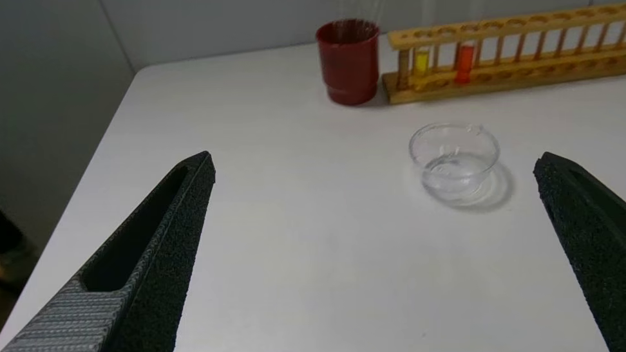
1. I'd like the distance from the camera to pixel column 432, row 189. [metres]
Depth: 0.425m.
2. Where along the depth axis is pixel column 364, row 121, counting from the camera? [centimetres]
It's roughly 52.7cm from the lens.
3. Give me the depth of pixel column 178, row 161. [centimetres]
Around 52.5cm.
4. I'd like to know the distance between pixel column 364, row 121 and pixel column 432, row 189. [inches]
I'd say 5.7in.
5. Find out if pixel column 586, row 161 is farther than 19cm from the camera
yes
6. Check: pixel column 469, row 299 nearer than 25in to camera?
yes
